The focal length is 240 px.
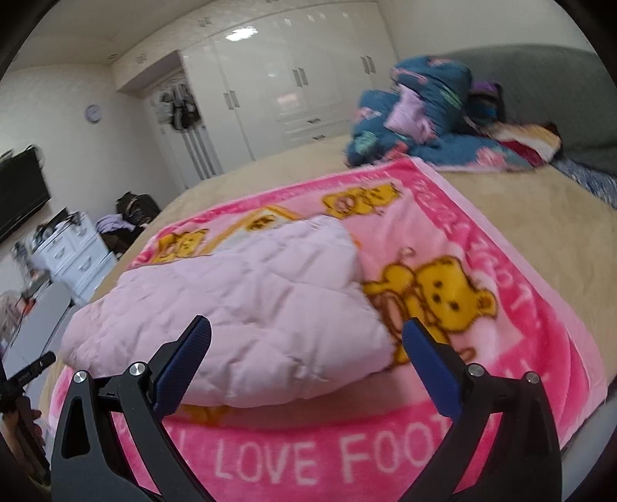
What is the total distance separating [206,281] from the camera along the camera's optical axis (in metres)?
0.292

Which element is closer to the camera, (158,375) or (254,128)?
(158,375)

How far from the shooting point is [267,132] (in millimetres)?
2403

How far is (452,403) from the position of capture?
0.057 meters

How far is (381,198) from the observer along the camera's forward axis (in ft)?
1.875

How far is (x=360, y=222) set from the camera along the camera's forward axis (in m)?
0.508

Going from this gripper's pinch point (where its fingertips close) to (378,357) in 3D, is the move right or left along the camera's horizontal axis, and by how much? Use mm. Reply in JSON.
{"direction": "right", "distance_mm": 58}

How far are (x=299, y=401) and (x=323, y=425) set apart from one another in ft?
0.136

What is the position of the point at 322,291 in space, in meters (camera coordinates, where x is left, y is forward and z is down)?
(-0.015, 0.224, 0.036)

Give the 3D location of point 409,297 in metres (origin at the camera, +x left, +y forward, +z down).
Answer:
(-0.142, 0.303, 0.062)

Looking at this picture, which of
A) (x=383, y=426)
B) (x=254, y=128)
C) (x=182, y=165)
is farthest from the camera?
(x=182, y=165)

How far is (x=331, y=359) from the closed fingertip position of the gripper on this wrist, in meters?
0.071

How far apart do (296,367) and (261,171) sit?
128.4cm

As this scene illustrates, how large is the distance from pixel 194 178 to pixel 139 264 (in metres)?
2.985

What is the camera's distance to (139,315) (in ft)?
0.866

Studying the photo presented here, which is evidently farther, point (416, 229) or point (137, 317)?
point (416, 229)

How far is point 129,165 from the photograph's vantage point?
2119 mm

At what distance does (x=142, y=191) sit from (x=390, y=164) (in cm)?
286.4

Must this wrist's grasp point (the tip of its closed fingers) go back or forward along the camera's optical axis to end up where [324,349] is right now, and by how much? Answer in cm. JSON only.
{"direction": "forward", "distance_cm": 5.3}

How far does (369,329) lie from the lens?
0.179m

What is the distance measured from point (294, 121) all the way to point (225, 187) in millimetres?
1584

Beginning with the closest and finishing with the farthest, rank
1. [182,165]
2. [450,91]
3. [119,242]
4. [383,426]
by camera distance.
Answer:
[383,426]
[450,91]
[119,242]
[182,165]

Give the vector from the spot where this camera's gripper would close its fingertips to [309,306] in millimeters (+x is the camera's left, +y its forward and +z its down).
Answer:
(-1, 89, 13)

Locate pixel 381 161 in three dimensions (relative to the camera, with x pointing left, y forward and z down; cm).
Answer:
(-28.7, 82.6, -35.1)

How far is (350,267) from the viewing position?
9.19 inches

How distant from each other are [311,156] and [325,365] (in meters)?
1.304

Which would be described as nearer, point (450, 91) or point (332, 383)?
point (332, 383)
